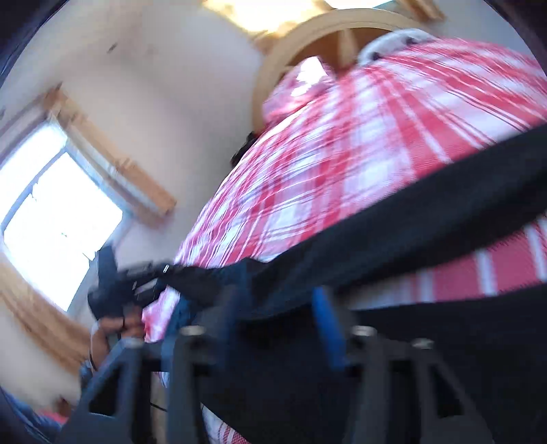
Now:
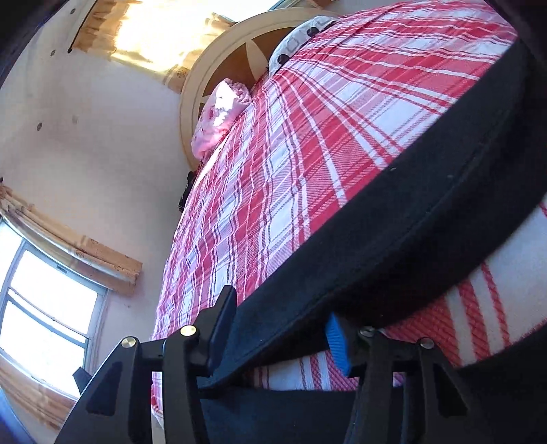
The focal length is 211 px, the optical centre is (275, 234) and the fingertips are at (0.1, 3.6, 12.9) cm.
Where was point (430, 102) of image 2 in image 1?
[515, 123]
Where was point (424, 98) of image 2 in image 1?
[510, 120]
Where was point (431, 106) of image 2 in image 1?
[515, 125]
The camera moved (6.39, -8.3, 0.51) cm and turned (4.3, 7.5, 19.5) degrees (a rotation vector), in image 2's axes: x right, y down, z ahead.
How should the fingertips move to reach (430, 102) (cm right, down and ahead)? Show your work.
Same point in image 1: (515, 123)
Lens distortion: too large to triangulate
Depth by eye ≈ 13.8 cm
Right of the camera ≈ 15.9 cm
Down from the camera ≈ -13.6 cm
Offset = (right, down, depth) - fingertips = (15.9, -13.6, 13.8) - (0.1, 3.6, 12.9) = (15.8, -17.2, 0.9) cm
Between the fingers? no
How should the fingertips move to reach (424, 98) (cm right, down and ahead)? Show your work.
Same point in image 1: (510, 120)
Lens distortion: too large to triangulate
Depth by eye ≈ 14.8 cm
Right of the camera ≈ 16.2 cm
Down from the camera ≈ -14.8 cm
Offset = (right, down, depth) - fingertips = (16.2, -14.8, 14.8) - (0.1, 3.6, 12.9) = (16.1, -18.4, 1.9) cm
Between the fingers? no
